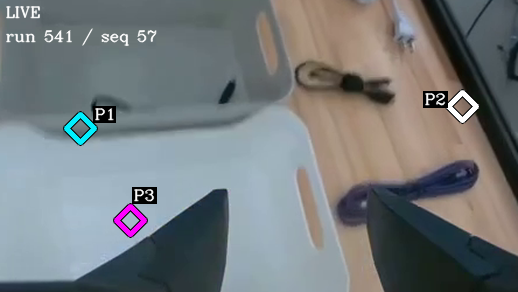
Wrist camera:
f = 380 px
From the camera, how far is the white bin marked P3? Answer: 10.8 inches.
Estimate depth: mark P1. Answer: 8.9 inches.
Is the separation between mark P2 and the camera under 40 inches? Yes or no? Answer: Yes.
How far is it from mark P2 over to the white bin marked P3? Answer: 14.8 inches.
